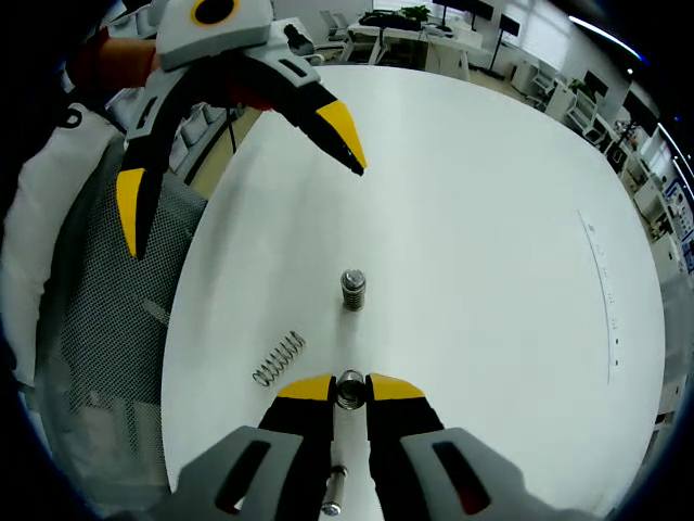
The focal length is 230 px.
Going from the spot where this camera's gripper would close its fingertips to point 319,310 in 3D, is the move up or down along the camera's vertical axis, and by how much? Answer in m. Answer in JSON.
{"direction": "up", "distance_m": 0.026}

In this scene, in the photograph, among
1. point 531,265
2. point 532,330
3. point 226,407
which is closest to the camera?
point 226,407

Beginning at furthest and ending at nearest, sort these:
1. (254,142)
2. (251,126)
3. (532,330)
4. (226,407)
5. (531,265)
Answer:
(251,126) → (254,142) → (531,265) → (532,330) → (226,407)

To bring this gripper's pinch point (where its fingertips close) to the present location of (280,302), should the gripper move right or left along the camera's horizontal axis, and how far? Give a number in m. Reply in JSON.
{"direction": "left", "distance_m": 0.066}

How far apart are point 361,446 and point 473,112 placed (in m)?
0.548

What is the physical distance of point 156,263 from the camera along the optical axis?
20.1cm

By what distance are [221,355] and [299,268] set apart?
110mm

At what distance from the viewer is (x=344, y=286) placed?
140mm

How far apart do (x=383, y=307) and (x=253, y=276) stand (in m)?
0.122

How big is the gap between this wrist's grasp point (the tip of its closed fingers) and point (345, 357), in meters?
0.048

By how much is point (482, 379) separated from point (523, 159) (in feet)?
1.182

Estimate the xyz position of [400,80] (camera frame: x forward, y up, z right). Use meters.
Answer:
(0.382, 0.429, 0.112)

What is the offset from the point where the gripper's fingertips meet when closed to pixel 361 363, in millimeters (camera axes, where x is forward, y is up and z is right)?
(45, -13, 4)

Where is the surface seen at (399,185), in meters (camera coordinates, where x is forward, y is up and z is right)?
(0.242, 0.094, 0.054)

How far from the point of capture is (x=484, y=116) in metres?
0.329

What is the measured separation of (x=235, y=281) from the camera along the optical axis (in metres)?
0.199

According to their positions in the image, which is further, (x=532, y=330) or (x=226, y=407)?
(x=532, y=330)

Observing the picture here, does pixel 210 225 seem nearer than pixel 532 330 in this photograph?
No

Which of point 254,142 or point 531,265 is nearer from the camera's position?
point 531,265

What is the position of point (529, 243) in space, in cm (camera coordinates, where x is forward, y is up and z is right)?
(21.1, 3.0, 21.3)

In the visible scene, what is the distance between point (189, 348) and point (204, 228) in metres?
0.137

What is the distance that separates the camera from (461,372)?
6.41 inches

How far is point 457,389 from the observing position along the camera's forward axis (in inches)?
6.20

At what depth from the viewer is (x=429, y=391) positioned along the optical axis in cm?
15.9

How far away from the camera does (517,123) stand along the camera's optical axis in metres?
0.337

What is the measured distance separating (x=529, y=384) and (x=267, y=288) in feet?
0.893

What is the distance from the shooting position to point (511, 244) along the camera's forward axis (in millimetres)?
210
